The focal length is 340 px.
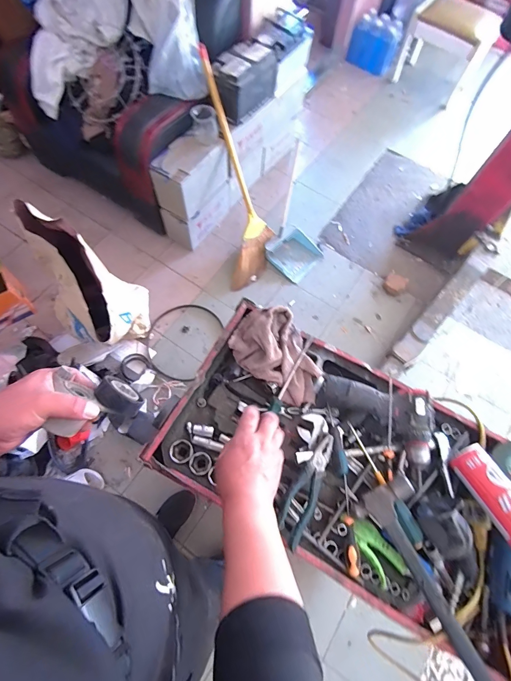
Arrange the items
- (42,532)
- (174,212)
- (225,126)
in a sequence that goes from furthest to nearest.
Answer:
(174,212) > (225,126) > (42,532)

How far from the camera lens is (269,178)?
188.5 centimetres

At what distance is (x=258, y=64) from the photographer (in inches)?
55.06

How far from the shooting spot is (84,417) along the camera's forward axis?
0.440m

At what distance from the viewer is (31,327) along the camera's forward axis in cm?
151.2

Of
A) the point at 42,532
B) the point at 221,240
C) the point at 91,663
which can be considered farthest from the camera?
the point at 221,240

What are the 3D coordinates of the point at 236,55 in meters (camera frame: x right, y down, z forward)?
(-0.077, -1.169, 1.390)

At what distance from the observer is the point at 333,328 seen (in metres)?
1.602

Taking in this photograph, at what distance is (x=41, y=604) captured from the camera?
0.222 m

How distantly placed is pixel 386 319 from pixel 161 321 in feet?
3.568

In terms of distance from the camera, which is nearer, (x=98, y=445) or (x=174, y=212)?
(x=98, y=445)

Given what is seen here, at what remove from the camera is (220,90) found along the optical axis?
4.433ft

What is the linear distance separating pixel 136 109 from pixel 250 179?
2.248 ft

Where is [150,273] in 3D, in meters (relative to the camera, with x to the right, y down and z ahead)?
(-0.517, -0.331, 1.672)

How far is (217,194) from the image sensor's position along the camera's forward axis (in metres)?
1.614

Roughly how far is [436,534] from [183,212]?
143.2cm

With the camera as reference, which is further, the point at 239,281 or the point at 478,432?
the point at 239,281

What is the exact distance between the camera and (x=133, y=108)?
138.8 cm

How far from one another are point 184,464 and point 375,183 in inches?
78.50

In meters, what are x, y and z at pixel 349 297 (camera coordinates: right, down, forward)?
(0.460, -0.208, 1.656)

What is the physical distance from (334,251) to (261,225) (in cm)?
41.7

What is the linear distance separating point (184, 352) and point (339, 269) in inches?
34.70

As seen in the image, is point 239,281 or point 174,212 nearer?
point 174,212
